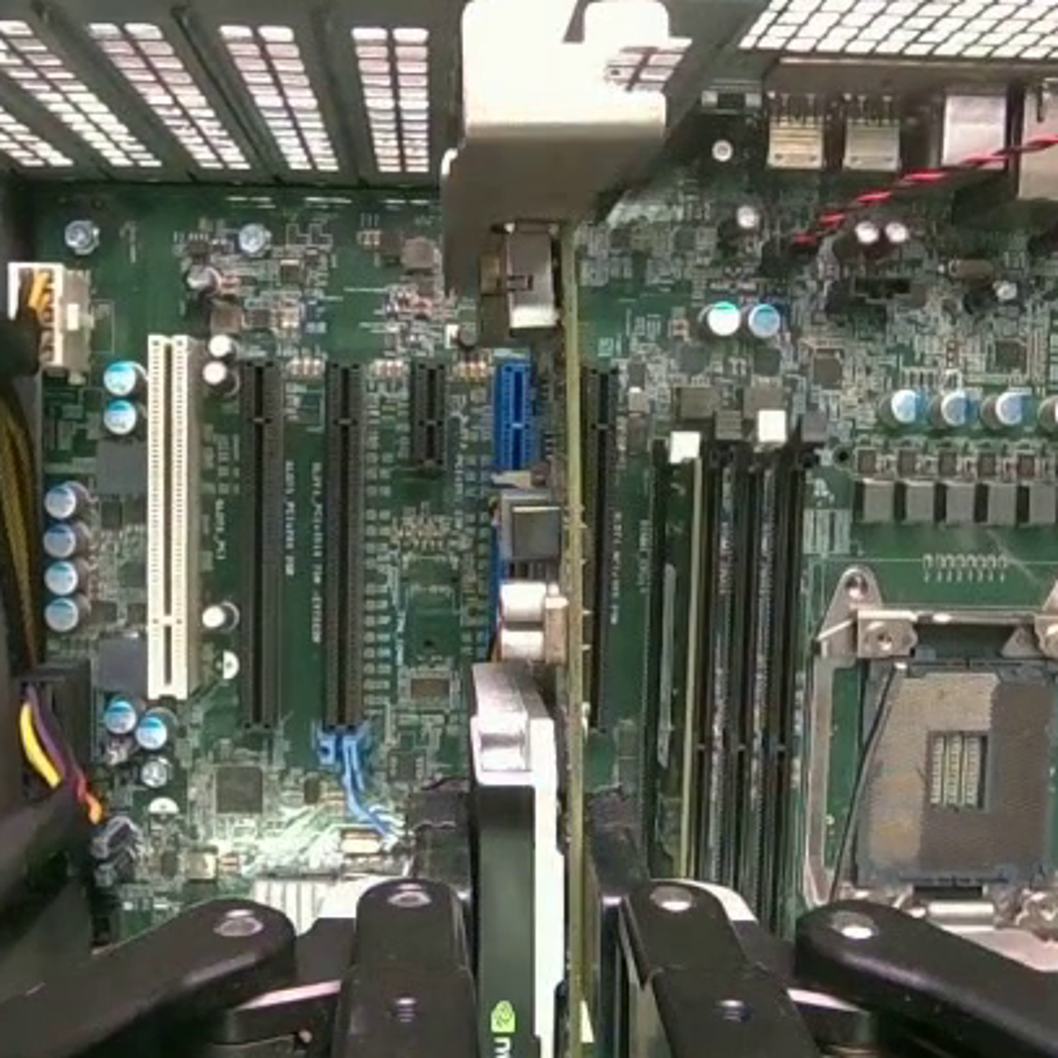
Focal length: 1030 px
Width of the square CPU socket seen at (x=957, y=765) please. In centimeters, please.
4.7 centimeters
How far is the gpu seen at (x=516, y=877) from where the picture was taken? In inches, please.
5.3 inches
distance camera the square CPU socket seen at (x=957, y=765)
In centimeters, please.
26.1 centimeters
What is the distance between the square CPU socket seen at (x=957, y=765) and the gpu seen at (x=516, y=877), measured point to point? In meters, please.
0.176 meters
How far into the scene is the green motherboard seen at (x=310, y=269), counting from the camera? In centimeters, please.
25.0 centimeters
